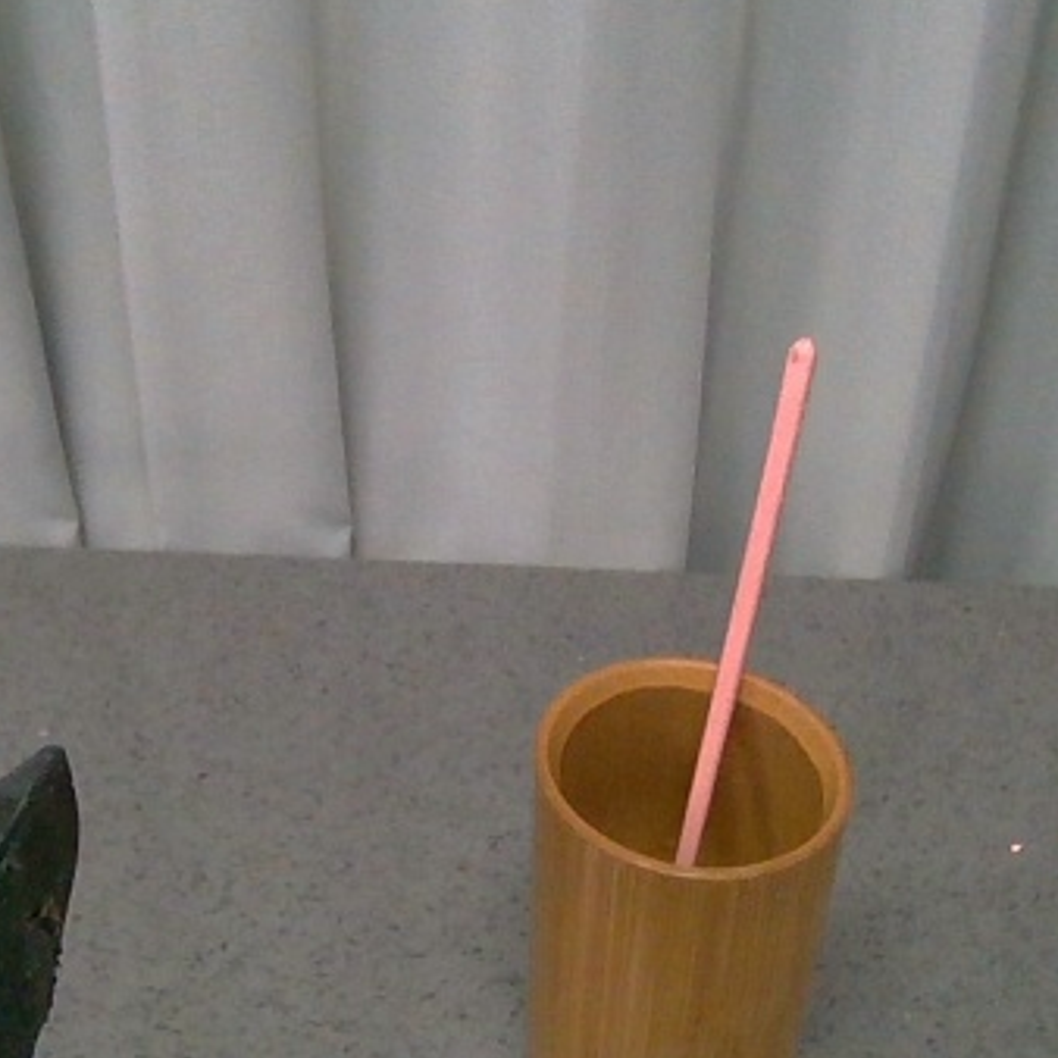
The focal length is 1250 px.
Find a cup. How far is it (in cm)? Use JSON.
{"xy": [671, 971], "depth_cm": 31.2}
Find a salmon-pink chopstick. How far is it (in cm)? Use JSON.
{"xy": [796, 374], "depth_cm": 33.9}
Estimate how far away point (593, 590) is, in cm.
61.1
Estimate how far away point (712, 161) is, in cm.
54.3
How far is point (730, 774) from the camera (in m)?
0.357
